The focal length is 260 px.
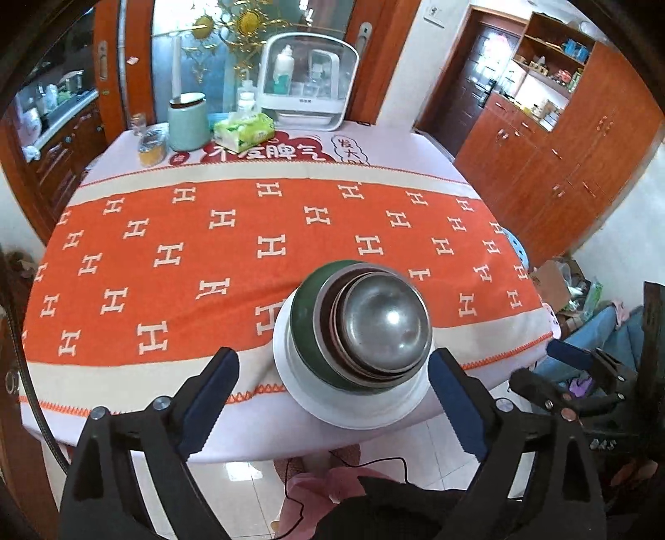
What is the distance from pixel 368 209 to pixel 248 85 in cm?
53.8

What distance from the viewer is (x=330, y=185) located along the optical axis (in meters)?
0.522

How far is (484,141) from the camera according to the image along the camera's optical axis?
1.706m

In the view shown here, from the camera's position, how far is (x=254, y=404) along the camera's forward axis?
27.3cm

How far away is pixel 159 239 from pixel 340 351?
0.348m

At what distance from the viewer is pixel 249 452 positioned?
0.240 meters

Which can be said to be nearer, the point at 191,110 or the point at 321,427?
the point at 321,427

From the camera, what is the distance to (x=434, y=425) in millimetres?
996

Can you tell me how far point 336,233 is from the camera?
44.7 centimetres

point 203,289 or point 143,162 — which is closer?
point 203,289

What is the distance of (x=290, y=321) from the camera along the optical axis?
0.988 ft

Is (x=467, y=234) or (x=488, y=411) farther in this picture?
(x=467, y=234)

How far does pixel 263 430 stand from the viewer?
0.850ft

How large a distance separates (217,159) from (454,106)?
127.80 inches

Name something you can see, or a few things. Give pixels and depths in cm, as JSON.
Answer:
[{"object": "green dish", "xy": [306, 320], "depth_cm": 30.7}, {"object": "white cabinet box", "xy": [310, 83], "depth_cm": 54.7}, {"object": "green tissue pack", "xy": [245, 131], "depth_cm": 50.2}, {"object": "orange cloth", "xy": [266, 233], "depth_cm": 41.5}, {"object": "mint canister", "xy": [188, 121], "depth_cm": 43.8}, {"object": "smallest steel bowl", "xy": [385, 326], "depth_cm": 27.2}]

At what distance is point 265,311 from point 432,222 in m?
0.413

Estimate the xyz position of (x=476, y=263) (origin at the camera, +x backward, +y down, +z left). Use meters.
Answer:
(-0.498, -0.041, -0.320)

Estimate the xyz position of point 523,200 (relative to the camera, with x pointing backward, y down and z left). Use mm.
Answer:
(-1492, -628, -1491)
